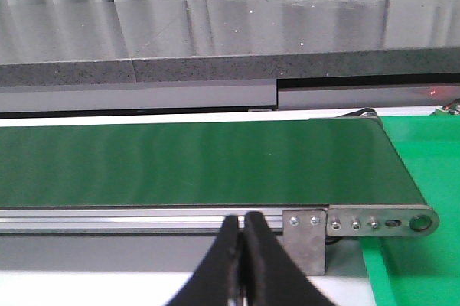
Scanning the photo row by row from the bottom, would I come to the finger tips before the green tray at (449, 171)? yes
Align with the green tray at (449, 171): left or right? right
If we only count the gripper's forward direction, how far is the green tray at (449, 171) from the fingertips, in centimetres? 29.8 centimetres
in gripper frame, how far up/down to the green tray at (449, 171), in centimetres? down 11.6 centimetres
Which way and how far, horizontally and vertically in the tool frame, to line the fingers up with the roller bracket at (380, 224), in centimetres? right 10.2 centimetres and down 8.9 centimetres
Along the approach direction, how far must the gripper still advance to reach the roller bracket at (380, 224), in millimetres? 148 millimetres
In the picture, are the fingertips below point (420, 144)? yes
